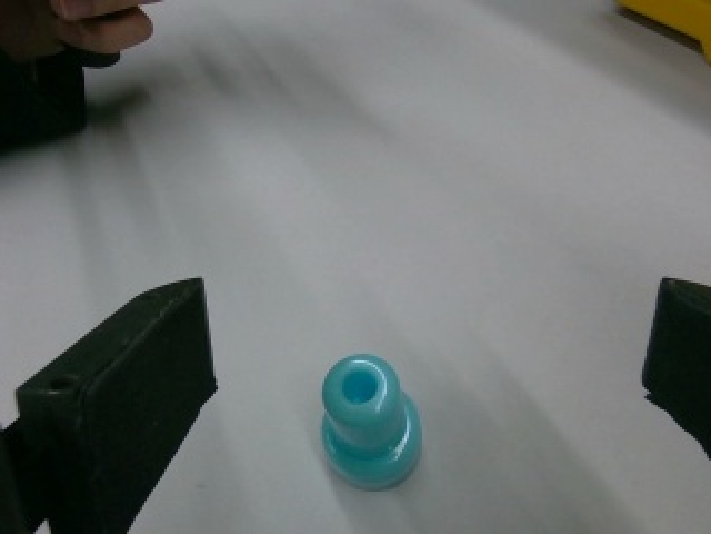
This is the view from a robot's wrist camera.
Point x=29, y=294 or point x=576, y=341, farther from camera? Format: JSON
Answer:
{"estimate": "point x=29, y=294"}
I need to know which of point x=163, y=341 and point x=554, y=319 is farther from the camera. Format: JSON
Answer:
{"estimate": "point x=554, y=319"}
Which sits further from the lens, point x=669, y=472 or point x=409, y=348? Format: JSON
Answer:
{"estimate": "point x=409, y=348"}
